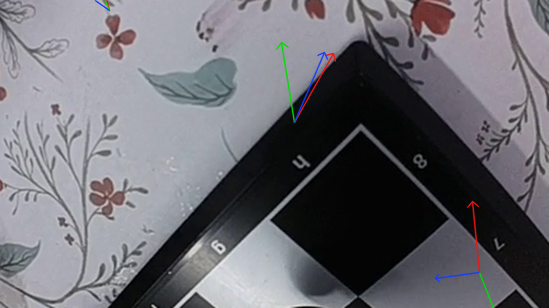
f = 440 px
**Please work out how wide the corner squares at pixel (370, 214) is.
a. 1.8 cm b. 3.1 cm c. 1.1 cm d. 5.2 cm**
b.

